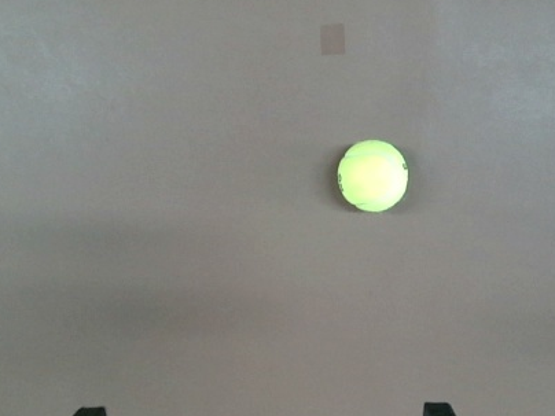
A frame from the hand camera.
Query: Estimate the distance between the camera and the spot at pixel (61, 13). (in m)
Result: about 0.532 m
Query: At what distance from the camera does the spot at pixel (327, 35) appear (m)?
Result: about 0.518 m
Query: Let me know the depth of the spot at pixel (124, 118). (in m)
Result: about 0.541 m
Query: How far away does the ball at (374, 176) sit from the point where this was shot (m)?
Result: about 0.493 m
Query: What's the straight distance from the spot at pixel (223, 21) over to the ball at (374, 176) (m)?
Result: about 0.211 m
